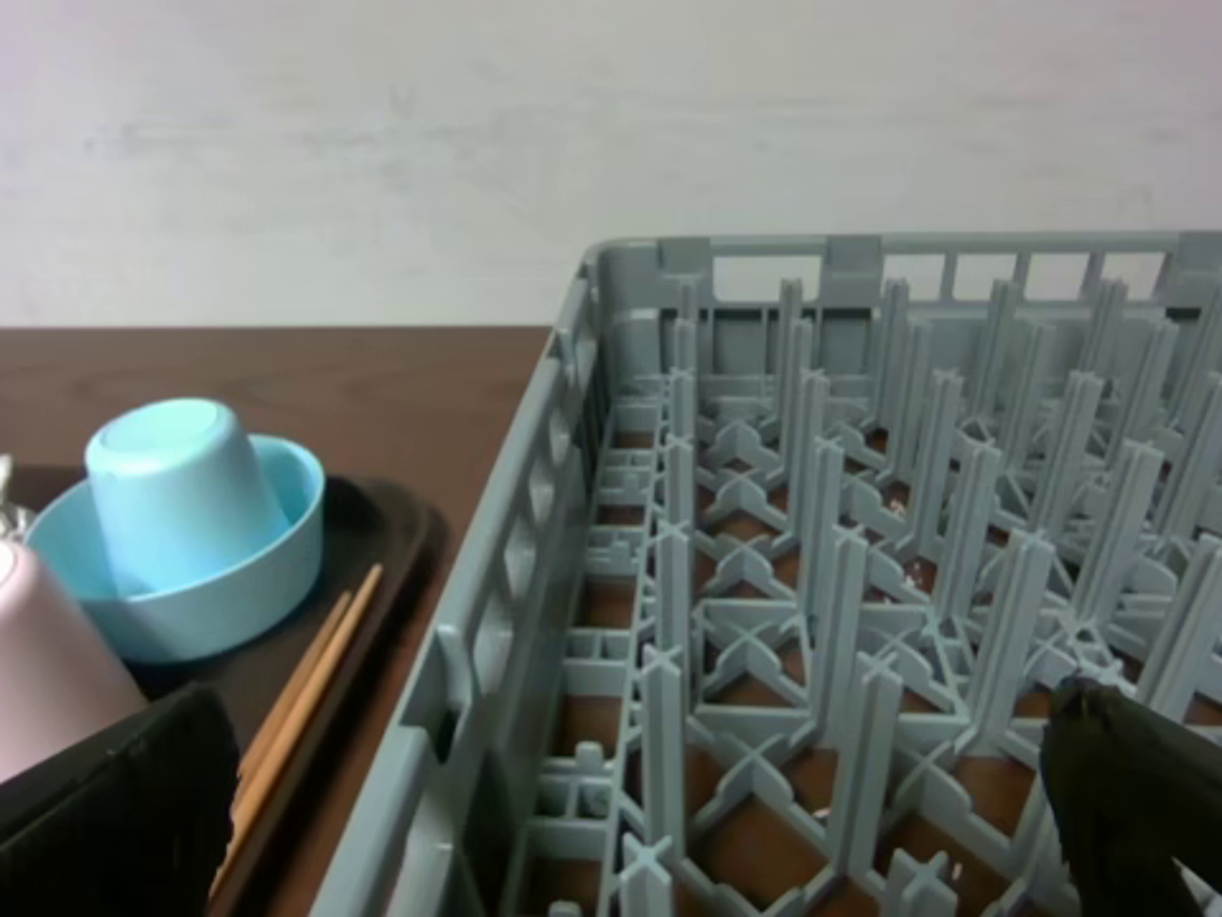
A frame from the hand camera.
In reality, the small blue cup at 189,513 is 0.062 metres wide.
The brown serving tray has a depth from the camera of 0.398 metres.
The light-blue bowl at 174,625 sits 0.320 metres from the camera.
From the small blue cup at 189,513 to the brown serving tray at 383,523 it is 0.101 metres.
